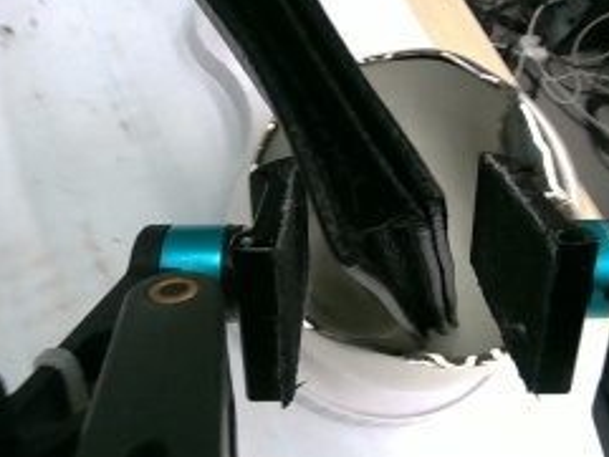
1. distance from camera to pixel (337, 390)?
24.2 centimetres
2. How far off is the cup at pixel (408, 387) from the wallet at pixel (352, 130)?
12.7 centimetres
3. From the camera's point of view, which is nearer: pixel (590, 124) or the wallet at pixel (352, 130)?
The wallet at pixel (352, 130)
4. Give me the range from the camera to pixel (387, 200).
11.4 centimetres
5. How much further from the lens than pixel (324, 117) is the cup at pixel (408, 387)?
9.5 centimetres
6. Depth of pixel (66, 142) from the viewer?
27.0 centimetres
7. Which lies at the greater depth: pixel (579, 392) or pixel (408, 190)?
Pixel (579, 392)
